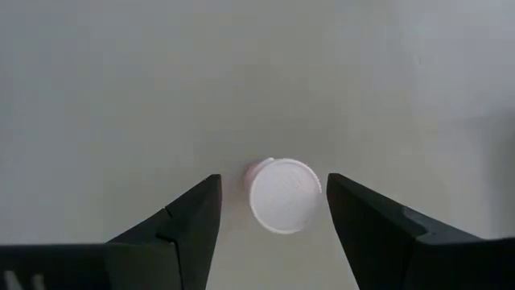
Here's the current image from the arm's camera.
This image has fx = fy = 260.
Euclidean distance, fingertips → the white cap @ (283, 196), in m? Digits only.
0.019
